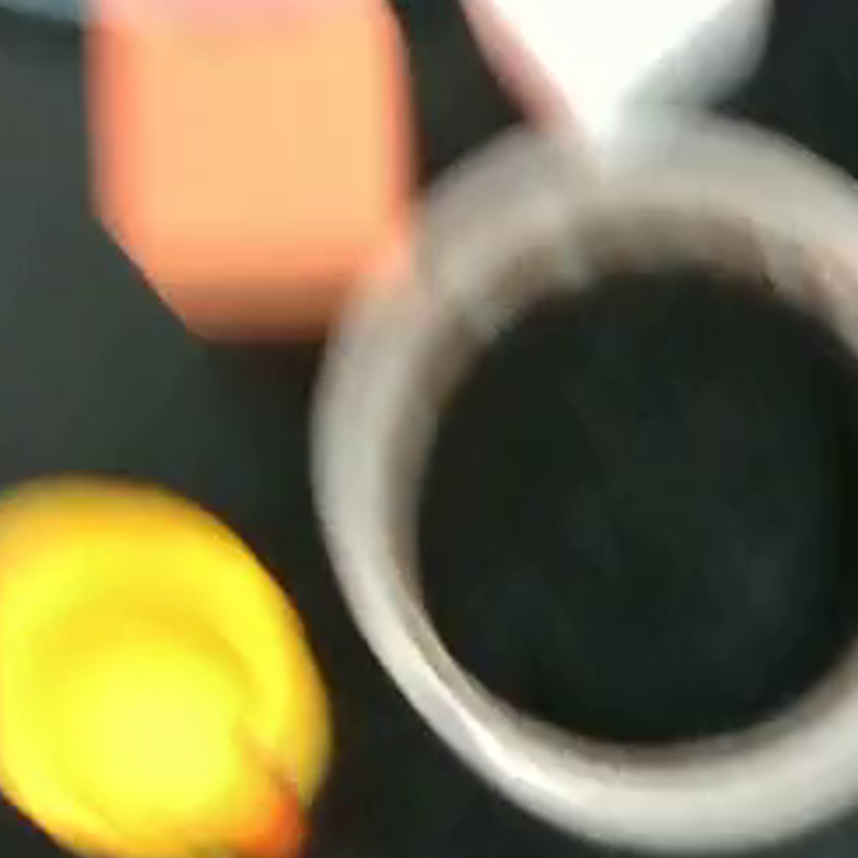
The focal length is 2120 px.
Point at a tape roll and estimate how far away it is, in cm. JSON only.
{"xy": [660, 527], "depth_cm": 32.0}
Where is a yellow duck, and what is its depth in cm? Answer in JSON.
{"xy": [134, 684], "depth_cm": 29.7}
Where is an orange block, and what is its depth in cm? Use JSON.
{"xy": [246, 134], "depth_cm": 30.0}
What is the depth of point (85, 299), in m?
0.332
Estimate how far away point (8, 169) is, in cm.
33.6
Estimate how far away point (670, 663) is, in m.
0.315
